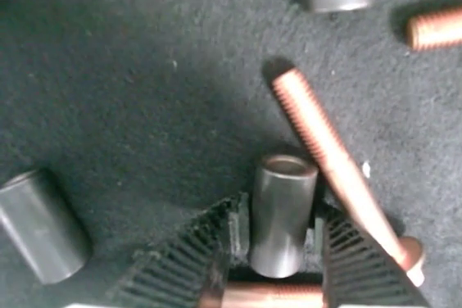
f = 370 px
Q: How wide is the sleeve at (283, 214), for grasping purposes?
A: About 2.0 centimetres.
Q: What's your best estimate of how long the sleeve at (283, 214) is?
A: About 4.3 centimetres.
Q: I want to know how far the sleeve at (283, 214) is from the camera.
A: About 12.1 centimetres.
